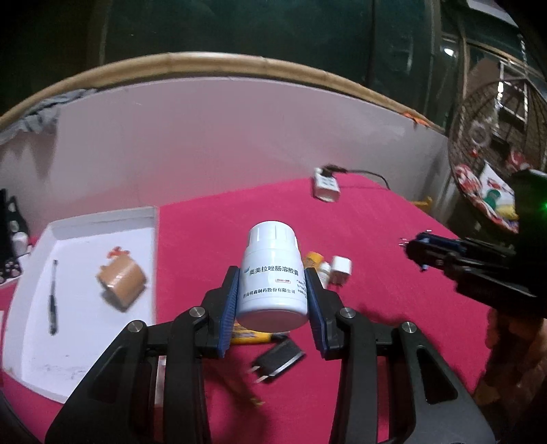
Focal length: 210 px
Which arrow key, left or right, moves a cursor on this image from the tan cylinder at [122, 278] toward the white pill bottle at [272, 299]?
right

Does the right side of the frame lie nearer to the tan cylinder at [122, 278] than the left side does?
no

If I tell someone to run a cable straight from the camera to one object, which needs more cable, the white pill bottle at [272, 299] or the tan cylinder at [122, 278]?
the tan cylinder

